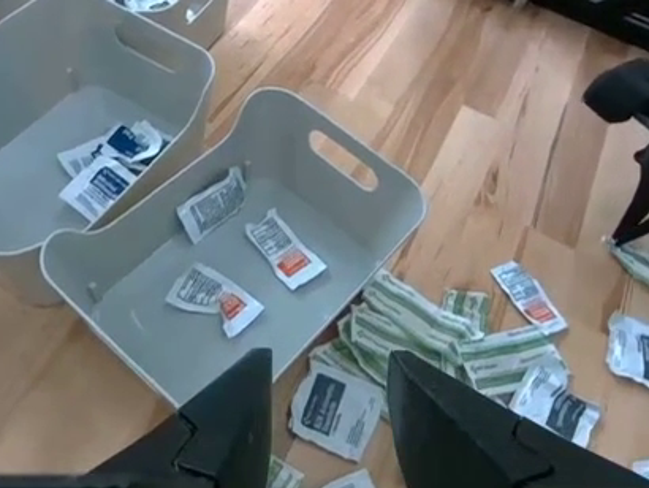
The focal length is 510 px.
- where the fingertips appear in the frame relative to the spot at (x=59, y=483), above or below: above
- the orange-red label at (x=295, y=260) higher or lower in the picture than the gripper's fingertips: higher
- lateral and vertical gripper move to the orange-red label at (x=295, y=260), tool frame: left by 0.002 metres / down by 0.050 metres
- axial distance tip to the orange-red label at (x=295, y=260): 0.252 metres
